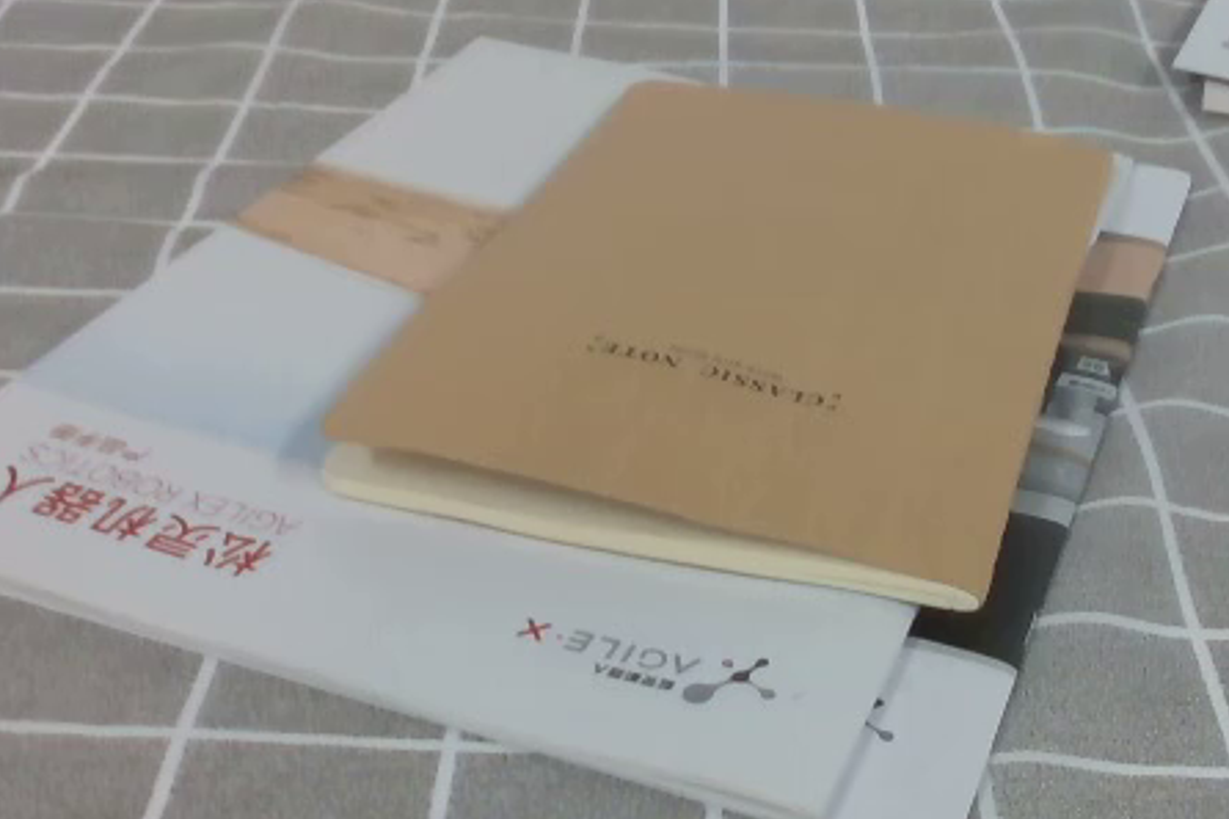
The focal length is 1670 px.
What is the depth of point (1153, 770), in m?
0.30
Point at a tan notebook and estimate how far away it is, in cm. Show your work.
Pixel: (750, 346)
Endpoints: (449, 276), (1046, 379)
Size in the image = √((1046 - 449)² + (379 - 276)²) = 606 px
True size ≈ 14.3 cm
Distance = focal length · true size / size in the image = 1670 · 14.3 / 606 = 39.4 cm
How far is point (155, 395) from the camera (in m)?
0.38
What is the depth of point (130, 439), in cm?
36.5
